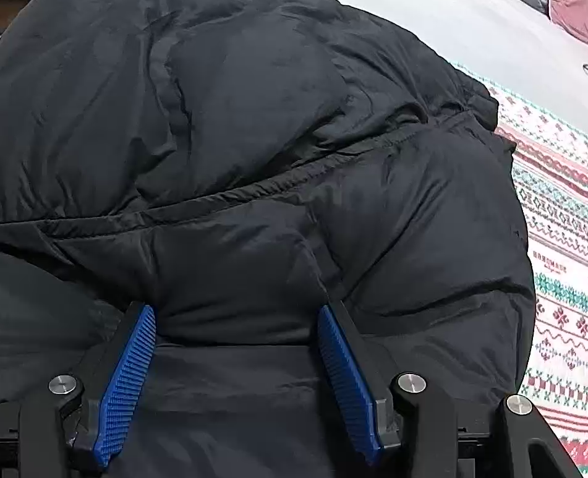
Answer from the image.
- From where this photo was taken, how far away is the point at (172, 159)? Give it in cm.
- 11.5 cm
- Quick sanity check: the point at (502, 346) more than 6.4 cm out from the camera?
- yes
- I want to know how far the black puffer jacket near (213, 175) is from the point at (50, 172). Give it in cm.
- 5.6 cm
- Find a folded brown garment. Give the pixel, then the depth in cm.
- This photo doesn't show any folded brown garment.
